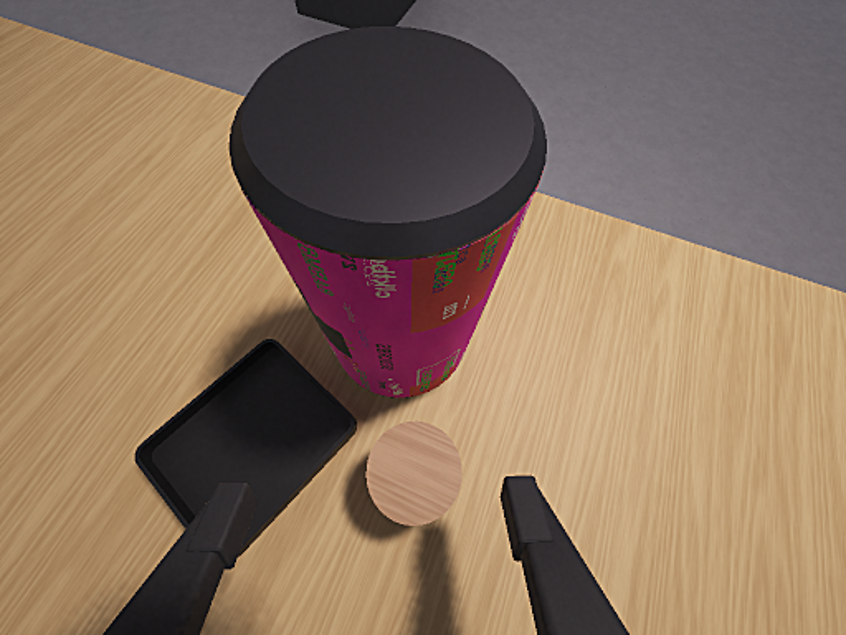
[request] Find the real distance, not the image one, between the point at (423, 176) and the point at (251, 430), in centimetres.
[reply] ~14.3 cm
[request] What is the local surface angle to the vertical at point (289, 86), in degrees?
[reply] ~90°
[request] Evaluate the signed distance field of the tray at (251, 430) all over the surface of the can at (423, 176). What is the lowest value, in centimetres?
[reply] ~1.2 cm
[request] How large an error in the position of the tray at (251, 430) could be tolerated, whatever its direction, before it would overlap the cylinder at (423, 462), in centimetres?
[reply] ~1.4 cm
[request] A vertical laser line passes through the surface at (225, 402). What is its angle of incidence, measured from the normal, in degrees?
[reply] ~1°
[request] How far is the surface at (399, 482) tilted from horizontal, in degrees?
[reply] ~0°
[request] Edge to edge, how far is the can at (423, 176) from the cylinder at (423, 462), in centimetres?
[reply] ~1.5 cm
